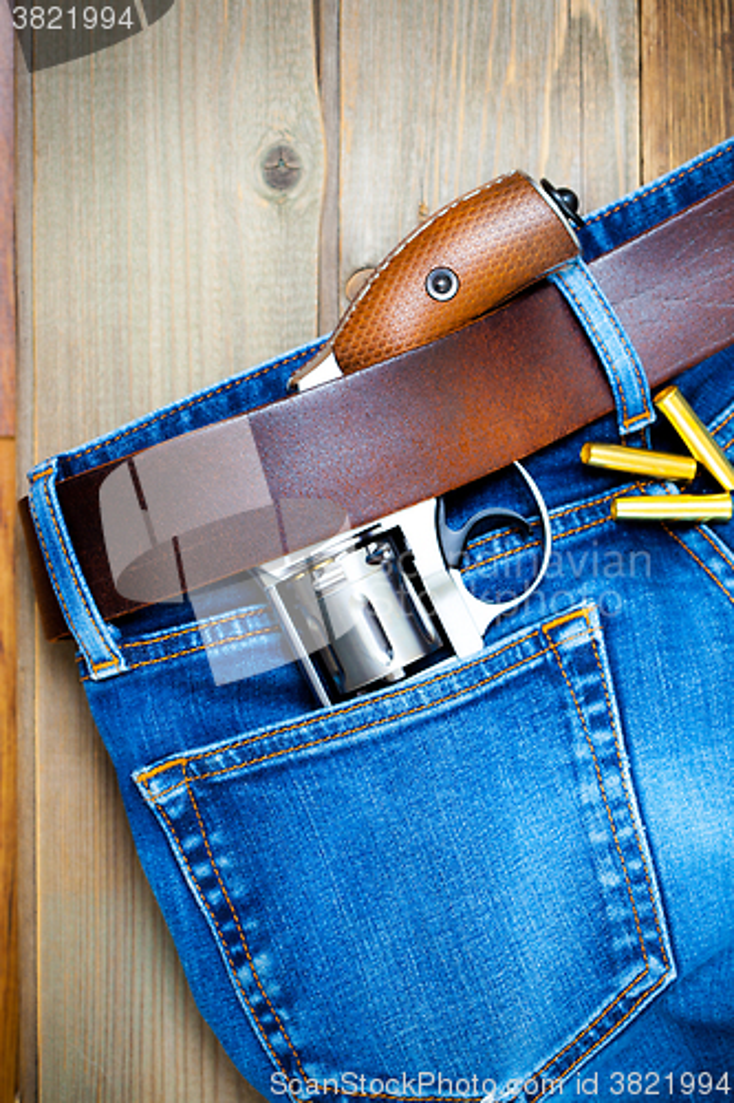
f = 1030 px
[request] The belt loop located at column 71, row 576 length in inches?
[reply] 2.8 in
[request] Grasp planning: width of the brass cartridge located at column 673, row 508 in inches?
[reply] 0.3 in
